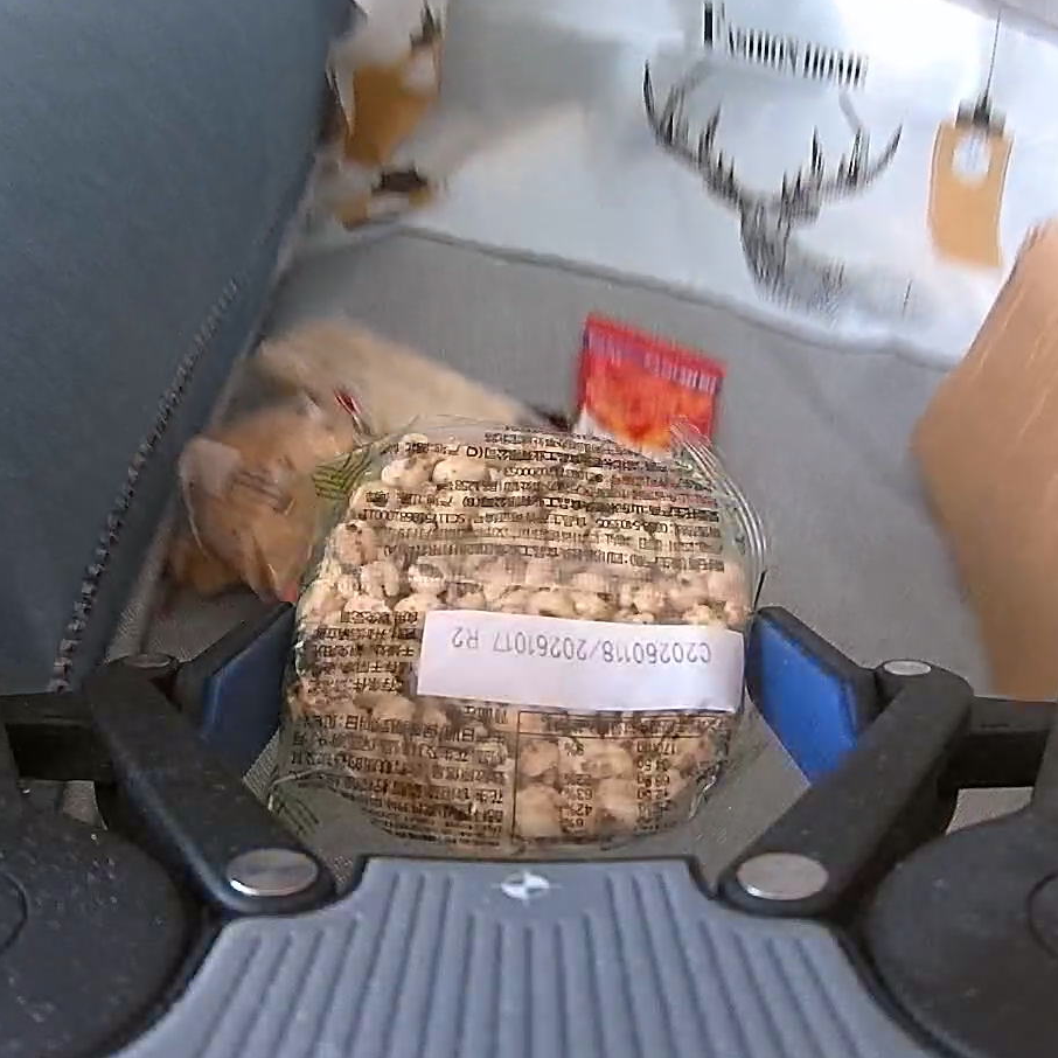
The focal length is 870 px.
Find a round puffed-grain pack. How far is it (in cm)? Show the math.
Position in the image: (517, 623)
Edges: (297, 608), (742, 664)
Size in the image = √((742 − 297)² + (664 − 608)²) = 449 px
Real size ≈ 7.0 cm
Distance = focal length × real size / size in the image = 870 × 7.0 / 449 = 13.6 cm
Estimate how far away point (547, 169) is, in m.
0.484
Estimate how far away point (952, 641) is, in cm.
29.9
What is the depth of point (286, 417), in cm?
24.9
